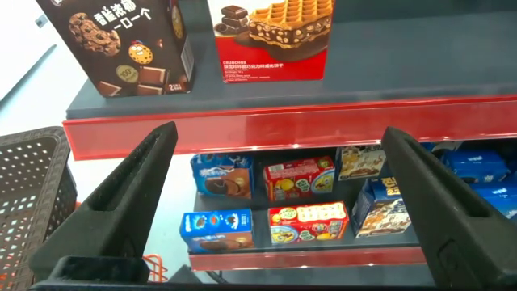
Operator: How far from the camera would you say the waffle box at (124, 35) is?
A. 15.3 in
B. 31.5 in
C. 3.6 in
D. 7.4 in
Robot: D
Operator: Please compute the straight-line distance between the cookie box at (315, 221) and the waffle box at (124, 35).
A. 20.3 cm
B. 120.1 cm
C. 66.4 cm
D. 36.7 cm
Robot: D
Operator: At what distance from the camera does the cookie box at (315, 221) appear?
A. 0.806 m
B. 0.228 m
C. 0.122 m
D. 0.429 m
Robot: D
